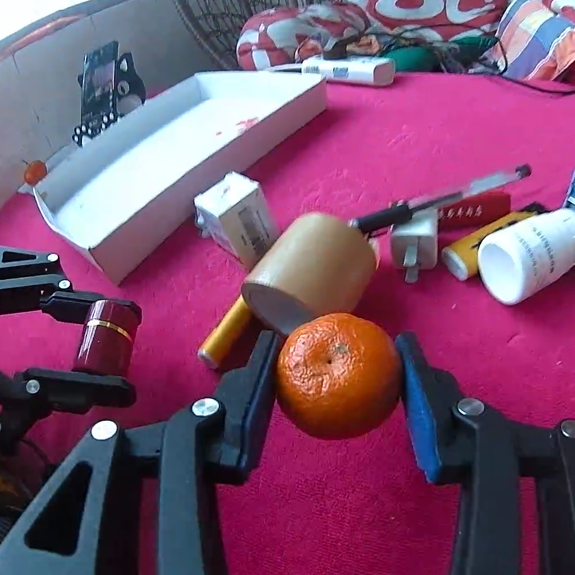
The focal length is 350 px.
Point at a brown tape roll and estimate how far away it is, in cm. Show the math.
Position in the image: (317, 270)
Edge pixels: (273, 245), (350, 310)
Size in the image = √((350 - 273)² + (310 - 245)²) = 101 px
Physical size ≈ 4.8 cm
Depth = focal length × physical size / size in the image = 350 × 4.8 / 101 = 16.6 cm
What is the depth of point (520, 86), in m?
0.375
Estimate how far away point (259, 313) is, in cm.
17.6
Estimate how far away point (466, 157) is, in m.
0.276
